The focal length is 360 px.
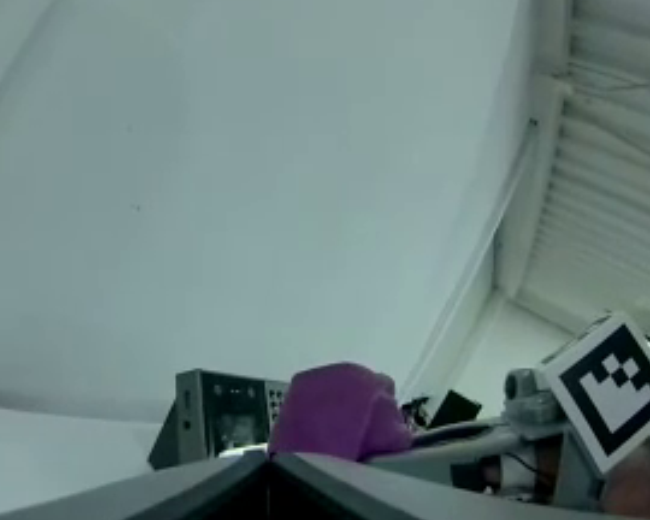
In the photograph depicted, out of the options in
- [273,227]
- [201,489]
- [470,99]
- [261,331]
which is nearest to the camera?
[201,489]

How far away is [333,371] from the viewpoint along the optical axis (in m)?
0.250

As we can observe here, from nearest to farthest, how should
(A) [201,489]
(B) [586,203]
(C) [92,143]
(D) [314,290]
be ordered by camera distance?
(A) [201,489] < (C) [92,143] < (D) [314,290] < (B) [586,203]

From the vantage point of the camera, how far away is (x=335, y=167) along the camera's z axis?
1.963 ft

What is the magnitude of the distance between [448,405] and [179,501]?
4.398m

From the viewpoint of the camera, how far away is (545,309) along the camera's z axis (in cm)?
540.0

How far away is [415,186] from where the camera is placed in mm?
923

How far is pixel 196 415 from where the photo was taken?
0.271 meters

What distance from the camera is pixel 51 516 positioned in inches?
2.02

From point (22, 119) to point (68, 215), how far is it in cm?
9.5

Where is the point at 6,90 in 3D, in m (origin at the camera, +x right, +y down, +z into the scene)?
(-0.238, -0.138, 0.203)

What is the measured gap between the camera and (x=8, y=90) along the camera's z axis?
204 millimetres

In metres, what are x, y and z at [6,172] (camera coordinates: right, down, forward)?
(-0.253, -0.077, 0.224)

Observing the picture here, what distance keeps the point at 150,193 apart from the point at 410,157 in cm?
63.5

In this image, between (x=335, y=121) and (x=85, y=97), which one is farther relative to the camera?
(x=335, y=121)

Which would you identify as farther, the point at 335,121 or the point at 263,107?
the point at 335,121

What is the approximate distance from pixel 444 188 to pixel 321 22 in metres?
0.785

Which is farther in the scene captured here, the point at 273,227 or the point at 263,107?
the point at 273,227

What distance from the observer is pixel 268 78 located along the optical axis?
0.415 metres

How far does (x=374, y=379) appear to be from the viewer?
0.249 meters

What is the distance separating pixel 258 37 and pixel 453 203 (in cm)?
105.4

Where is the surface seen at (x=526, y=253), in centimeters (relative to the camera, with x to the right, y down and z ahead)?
(241.1, -9.3, 420.4)

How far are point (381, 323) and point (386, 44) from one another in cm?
80.5
